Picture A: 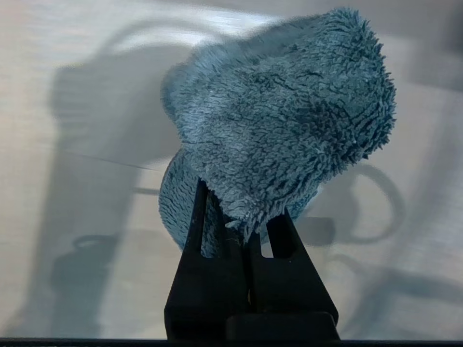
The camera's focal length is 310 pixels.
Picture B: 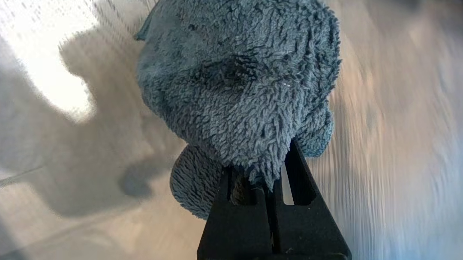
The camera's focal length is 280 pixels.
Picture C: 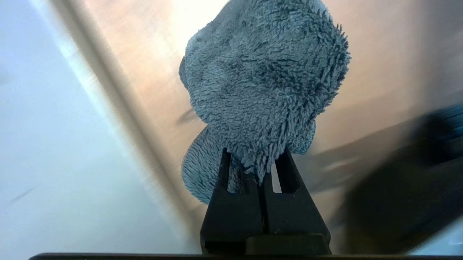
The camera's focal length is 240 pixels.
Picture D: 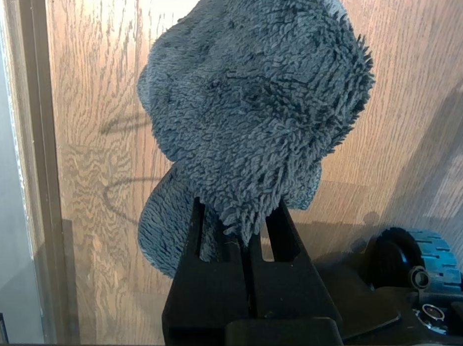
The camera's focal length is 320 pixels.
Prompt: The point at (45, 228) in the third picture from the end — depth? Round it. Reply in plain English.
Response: Somewhere near 27cm.

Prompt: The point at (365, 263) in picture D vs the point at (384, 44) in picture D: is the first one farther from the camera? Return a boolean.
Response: true

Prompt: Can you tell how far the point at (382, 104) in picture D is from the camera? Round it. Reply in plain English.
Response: Looks like 50cm.

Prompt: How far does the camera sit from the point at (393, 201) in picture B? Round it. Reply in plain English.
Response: Maybe 41cm.

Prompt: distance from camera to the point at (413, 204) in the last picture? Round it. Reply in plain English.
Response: Roughly 58cm from the viewpoint.

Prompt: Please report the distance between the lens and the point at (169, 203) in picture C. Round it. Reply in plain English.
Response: Maybe 53cm.

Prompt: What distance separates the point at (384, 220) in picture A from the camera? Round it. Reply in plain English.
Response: Around 30cm.

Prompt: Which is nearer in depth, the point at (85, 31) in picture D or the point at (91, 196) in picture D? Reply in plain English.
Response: Looks like the point at (85, 31) in picture D.

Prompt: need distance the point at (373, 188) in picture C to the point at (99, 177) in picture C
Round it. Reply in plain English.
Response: Close to 54cm.

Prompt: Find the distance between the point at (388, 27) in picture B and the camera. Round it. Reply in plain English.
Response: I'd estimate 32cm.

